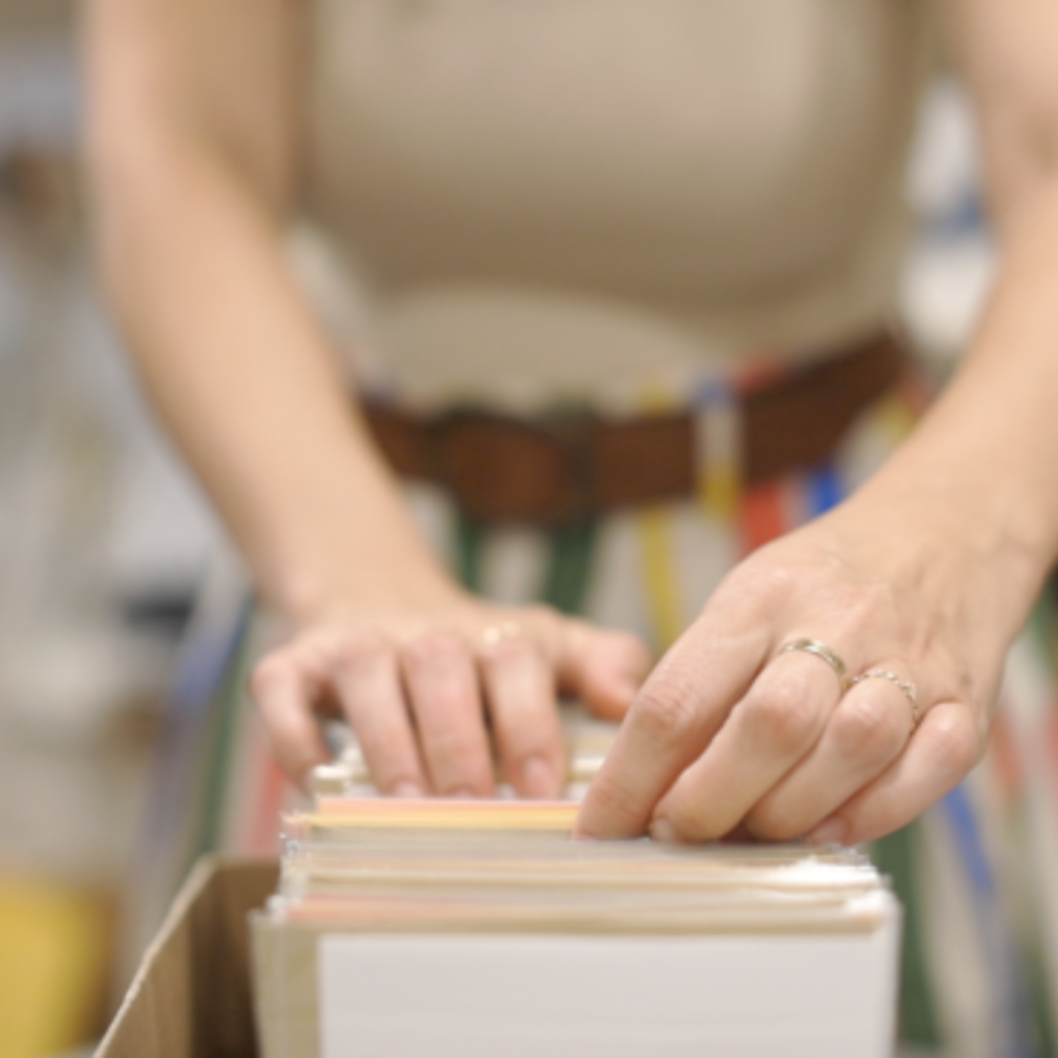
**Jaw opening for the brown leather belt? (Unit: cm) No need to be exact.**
4 centimetres

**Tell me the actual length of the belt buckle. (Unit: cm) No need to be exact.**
7 centimetres

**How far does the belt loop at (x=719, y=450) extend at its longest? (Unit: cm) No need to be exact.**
6 centimetres

